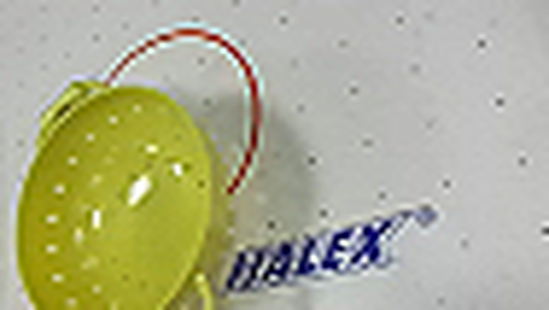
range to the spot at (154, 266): 25.8 cm.
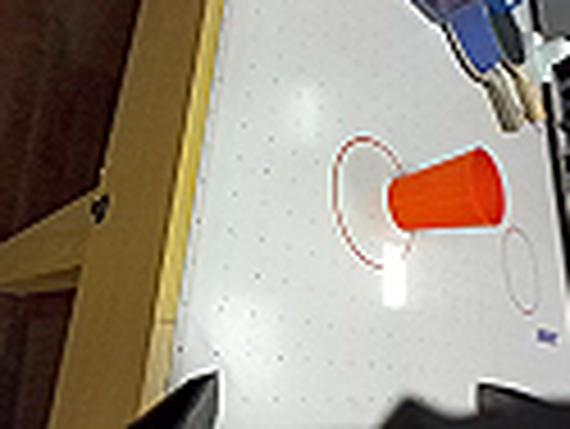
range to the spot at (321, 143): 35.5 cm.
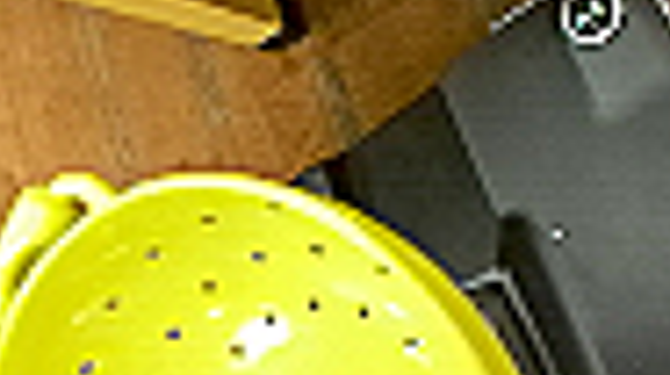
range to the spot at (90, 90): 161.3 cm.
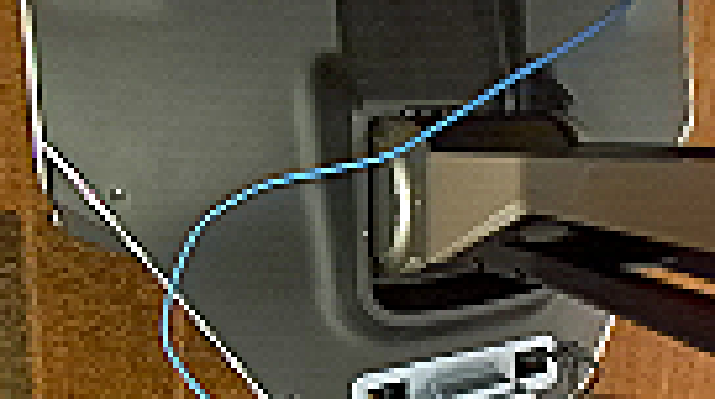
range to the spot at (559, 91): 46.1 cm.
